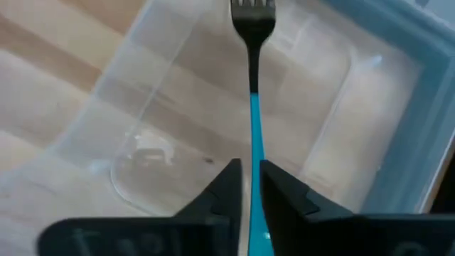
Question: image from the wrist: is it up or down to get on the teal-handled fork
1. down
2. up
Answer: 2

